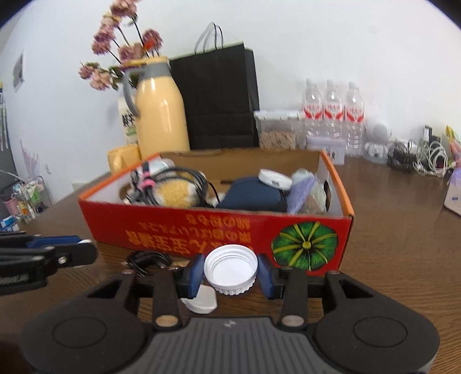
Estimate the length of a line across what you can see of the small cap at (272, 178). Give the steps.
Actual span ~ 4.0 cm
Edge pixels: (259, 173), (291, 185)
Apparent span = sqrt((291 - 259)**2 + (185 - 173)**2) = 34 px
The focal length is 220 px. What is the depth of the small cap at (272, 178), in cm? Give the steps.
Distance from the camera = focal length * actual span / apparent span = 220 * 4.0 / 34 = 25.9 cm
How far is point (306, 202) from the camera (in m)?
0.219
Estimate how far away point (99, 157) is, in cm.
94.9
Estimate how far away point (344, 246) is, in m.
0.169
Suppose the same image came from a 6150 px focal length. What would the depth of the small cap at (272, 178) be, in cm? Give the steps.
Distance from the camera = focal length * actual span / apparent span = 6150 * 4.0 / 34 = 723.5 cm
